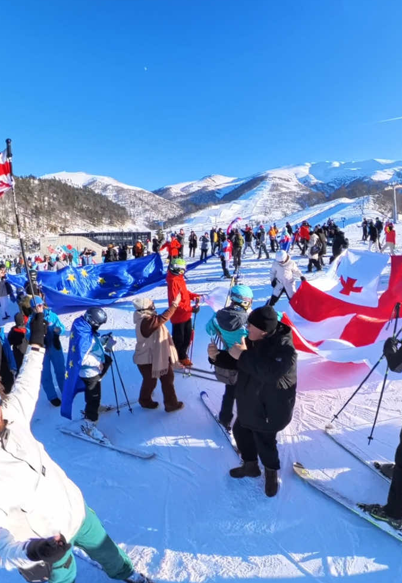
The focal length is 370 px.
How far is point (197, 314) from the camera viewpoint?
1002 centimetres

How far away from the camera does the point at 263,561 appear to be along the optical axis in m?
2.77

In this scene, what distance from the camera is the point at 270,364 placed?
282 cm

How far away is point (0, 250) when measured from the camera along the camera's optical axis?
59464 millimetres

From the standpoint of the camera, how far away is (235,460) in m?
3.88

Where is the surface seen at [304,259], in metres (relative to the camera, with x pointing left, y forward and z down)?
(-5.14, 18.00, -1.59)

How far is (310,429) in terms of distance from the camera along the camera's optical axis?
428 cm

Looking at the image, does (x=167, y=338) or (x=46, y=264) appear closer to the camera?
(x=167, y=338)

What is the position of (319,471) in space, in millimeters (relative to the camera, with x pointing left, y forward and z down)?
(-1166, 3589, 1763)

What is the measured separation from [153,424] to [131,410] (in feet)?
1.50

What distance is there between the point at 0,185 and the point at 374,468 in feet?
24.0

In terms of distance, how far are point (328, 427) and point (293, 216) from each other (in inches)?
1971

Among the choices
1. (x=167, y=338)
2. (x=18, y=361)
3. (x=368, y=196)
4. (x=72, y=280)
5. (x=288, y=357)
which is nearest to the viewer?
(x=288, y=357)

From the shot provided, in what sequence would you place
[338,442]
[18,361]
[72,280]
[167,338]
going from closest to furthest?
[338,442]
[167,338]
[18,361]
[72,280]

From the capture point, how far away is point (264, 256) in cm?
2040

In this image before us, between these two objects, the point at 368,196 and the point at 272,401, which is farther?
the point at 368,196

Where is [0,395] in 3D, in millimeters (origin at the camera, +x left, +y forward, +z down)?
(971, 1904, 507)

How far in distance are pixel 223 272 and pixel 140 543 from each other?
12.9 meters

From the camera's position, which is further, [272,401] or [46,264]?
[46,264]

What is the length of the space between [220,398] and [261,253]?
1680 cm

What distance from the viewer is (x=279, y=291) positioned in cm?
848

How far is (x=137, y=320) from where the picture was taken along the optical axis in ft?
14.9

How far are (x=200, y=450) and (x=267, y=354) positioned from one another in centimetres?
185
